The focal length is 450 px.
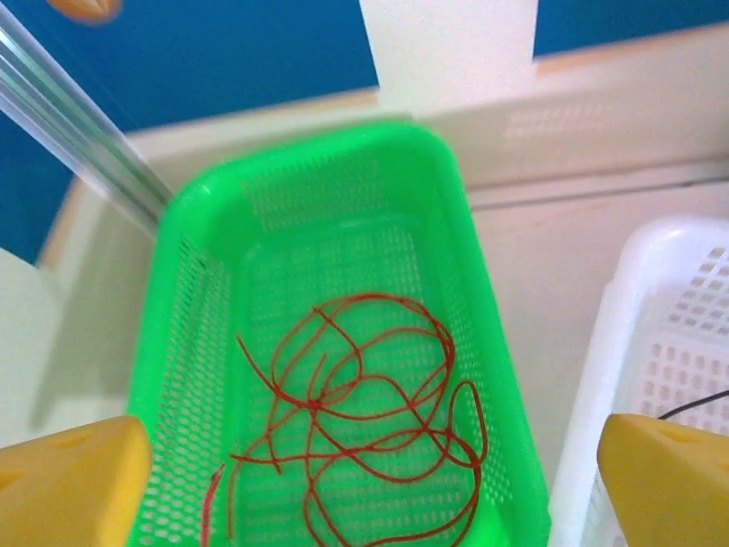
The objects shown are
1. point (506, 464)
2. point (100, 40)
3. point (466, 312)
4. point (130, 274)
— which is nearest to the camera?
point (506, 464)

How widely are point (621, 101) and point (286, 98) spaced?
11.37 inches

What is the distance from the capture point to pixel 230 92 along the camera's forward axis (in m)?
0.383

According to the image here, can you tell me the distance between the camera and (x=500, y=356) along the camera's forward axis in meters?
0.277

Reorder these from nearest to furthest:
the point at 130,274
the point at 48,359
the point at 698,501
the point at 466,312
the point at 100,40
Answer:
the point at 698,501, the point at 466,312, the point at 100,40, the point at 48,359, the point at 130,274

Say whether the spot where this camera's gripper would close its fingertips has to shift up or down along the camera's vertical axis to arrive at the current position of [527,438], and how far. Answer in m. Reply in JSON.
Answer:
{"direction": "down", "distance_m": 0.058}

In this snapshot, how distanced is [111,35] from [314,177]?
192mm

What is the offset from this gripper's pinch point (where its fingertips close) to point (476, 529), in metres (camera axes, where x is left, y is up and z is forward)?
(-0.074, -0.140, 0.209)

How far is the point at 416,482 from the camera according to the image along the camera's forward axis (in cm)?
33.5

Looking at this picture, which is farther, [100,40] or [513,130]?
[513,130]

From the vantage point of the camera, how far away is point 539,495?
0.232 m

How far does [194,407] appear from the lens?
36.1cm

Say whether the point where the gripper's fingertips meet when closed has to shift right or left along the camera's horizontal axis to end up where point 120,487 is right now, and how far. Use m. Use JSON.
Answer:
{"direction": "left", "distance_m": 0.049}

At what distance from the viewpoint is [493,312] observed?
0.955 ft

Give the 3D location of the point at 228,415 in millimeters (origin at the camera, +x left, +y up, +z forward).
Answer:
(120, -124, 390)

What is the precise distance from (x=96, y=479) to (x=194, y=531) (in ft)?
0.977

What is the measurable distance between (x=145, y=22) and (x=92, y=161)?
15.2cm

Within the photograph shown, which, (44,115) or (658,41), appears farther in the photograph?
(44,115)

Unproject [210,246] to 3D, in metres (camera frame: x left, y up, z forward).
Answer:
(0.148, 0.025, 0.428)

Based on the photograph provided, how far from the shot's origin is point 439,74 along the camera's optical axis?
1.194ft

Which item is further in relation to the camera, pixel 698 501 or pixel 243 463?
pixel 243 463

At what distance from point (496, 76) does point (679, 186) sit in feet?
0.692

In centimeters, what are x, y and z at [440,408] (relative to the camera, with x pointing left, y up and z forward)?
(-5.9, -10.7, 35.3)

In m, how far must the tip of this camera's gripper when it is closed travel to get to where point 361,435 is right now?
0.284

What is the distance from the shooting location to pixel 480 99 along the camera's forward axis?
1.261ft

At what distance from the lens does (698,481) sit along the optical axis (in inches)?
2.64

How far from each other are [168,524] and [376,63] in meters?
0.373
